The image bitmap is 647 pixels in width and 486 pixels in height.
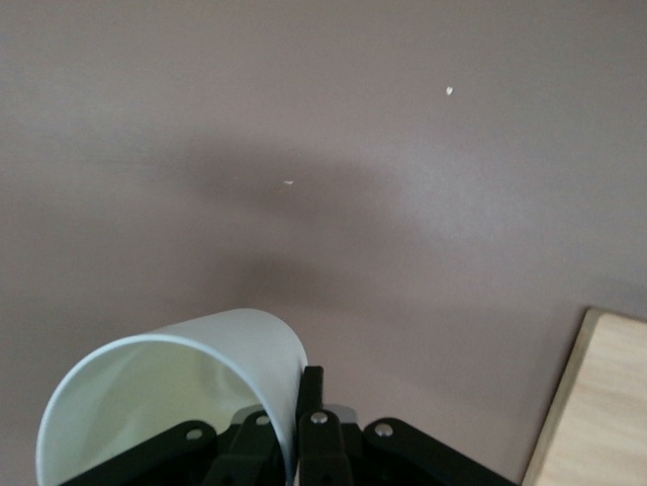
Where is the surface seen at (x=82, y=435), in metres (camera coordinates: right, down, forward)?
(-0.080, 0.062, 0.127)

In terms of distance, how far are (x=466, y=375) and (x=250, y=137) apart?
0.769ft

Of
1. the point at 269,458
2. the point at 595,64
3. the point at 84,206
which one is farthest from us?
the point at 84,206

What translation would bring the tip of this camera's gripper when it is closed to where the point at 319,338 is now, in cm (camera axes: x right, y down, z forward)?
(0.6, 1.1, 13.0)

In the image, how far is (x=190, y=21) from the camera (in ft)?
0.90

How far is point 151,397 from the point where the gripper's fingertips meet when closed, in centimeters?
6.1

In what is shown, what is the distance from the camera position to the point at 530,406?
0.937 ft

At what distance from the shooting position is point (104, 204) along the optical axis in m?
0.30

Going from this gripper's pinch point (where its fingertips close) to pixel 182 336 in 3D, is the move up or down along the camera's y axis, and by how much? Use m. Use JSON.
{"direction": "up", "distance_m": 0.033}

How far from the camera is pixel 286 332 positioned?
182mm

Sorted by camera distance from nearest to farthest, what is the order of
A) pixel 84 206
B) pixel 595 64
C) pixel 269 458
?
1. pixel 269 458
2. pixel 595 64
3. pixel 84 206

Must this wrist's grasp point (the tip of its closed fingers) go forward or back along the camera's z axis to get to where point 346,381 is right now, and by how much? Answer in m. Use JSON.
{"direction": "forward", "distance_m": 0.132}

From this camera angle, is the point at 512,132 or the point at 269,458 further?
the point at 512,132

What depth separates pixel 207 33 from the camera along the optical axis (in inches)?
10.78

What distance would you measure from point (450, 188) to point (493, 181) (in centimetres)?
3.0

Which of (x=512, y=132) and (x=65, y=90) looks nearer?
(x=512, y=132)

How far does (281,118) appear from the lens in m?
0.28

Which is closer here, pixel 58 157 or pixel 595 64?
pixel 595 64

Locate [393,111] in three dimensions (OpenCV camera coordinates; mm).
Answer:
(47, -91, 269)

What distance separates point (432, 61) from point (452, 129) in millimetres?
47

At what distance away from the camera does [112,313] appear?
30.7 centimetres

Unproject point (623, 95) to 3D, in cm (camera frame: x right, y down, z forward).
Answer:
(19.5, -9.8, 25.4)

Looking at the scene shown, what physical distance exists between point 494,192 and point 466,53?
0.313ft

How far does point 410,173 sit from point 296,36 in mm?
123

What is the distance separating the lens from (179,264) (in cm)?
29.7

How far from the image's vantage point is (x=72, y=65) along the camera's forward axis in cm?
28.5

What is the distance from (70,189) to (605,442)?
0.43 m
